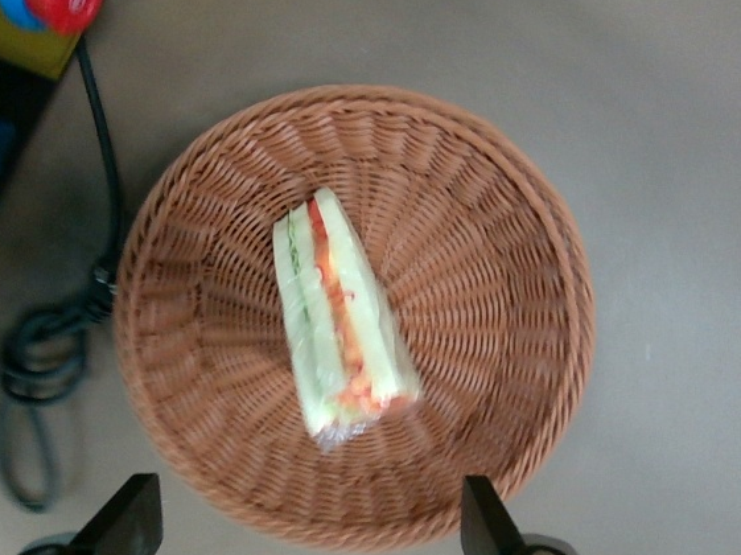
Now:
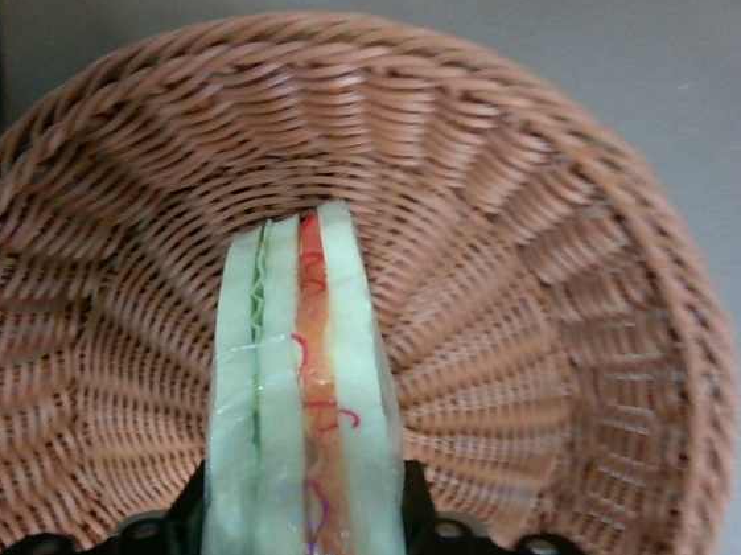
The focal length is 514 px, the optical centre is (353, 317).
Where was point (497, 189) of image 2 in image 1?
[424, 159]
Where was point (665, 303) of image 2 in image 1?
[526, 197]
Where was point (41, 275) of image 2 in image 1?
[174, 274]
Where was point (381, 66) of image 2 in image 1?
[340, 110]
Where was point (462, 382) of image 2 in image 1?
[434, 278]
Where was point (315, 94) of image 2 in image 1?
[308, 131]
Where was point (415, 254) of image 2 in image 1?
[387, 209]
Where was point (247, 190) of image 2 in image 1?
[279, 195]
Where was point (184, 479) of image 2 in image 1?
[280, 383]
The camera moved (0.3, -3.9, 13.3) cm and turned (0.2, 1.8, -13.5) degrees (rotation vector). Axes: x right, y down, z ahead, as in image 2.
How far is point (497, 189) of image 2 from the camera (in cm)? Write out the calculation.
In image 1: (424, 159)
Lens distortion: small
With the camera's turn undone = (424, 159) rotated by (-0.2, -1.8, 13.5) degrees = (442, 181)
Disparity in x = 442 - 497 = -55 px
Pixels from centre = 442 - 353 = 89 px
Depth = (focal length × move right - pixels from centre × move ahead) / disparity = (514 × 0.3 - 89 × 13.3) / (-55) = (154.2 - 1183.7) / (-55) = -1029.5 / (-55) = 18.7 cm
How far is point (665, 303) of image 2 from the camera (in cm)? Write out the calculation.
In image 1: (526, 197)
Lens distortion: small
With the camera's turn undone = (526, 197) rotated by (-0.2, -1.8, 13.5) degrees = (531, 241)
Disparity in x = 531 - 665 = -134 px
Pixels from centre = 531 - 353 = 178 px
Depth = (focal length × move right - pixels from centre × move ahead) / disparity = (514 × 0.3 - 178 × 13.3) / (-134) = (154.2 - 2367.4) / (-134) = -2213.2 / (-134) = 16.5 cm
